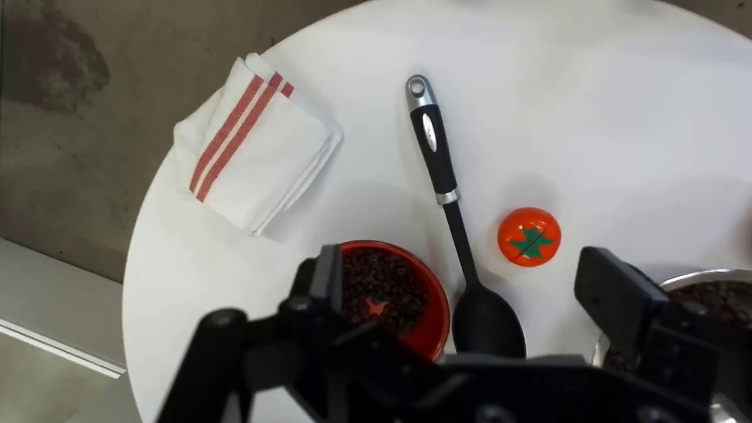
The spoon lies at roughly 442mm from the camera.
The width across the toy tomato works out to 58mm.
